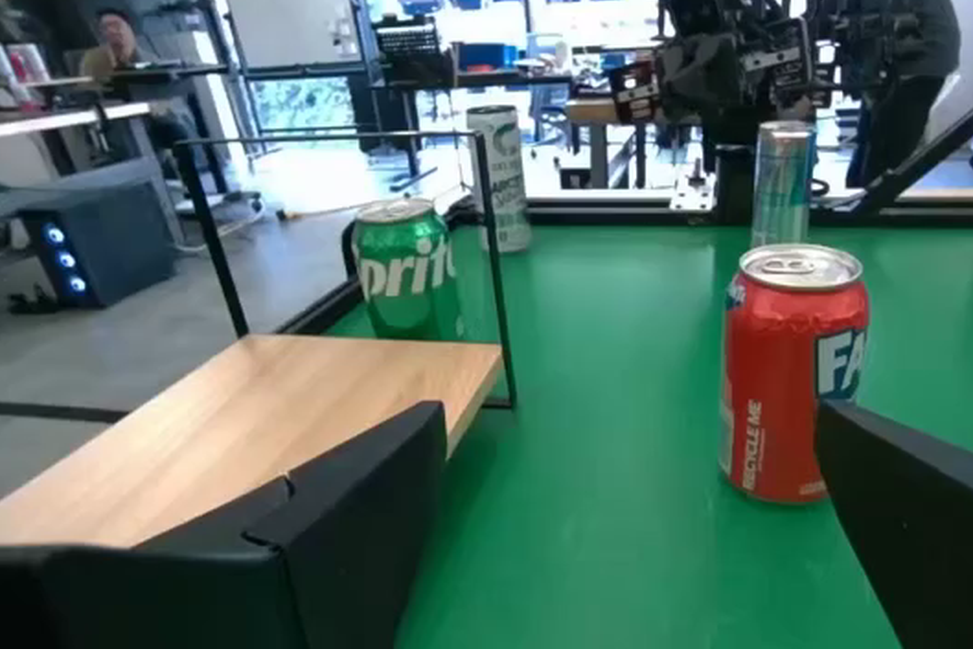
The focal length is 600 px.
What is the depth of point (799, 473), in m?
0.305
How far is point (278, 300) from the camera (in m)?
2.728
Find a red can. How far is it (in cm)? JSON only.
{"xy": [797, 300], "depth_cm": 27.4}
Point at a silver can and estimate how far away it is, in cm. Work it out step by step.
Position in the image: (784, 162)
Edges: (756, 183), (809, 186)
Apparent size = √((809 − 756)² + (186 − 183)²) = 53 px
Physical size ≈ 5.0 cm
Depth = focal length × physical size / apparent size = 600 × 5.0 / 53 = 56.6 cm
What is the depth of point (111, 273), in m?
2.849
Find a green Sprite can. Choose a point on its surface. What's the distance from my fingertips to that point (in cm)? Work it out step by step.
Where the fingertips would meet: at (631, 428), depth ≈ 11.0 cm
Green Sprite can: at (405, 260), depth ≈ 41.2 cm
Ahead = object depth − fingertip depth = 41.2 − 11.0 = 30.2 cm
Right of the fingertips ≈ -12.8 cm
Down from the fingertips ≈ -6.3 cm
Distance = √(ahead² + right² + down²) = √(30.2² + (-12.8)² + (-6.3)²) = 33.4 cm
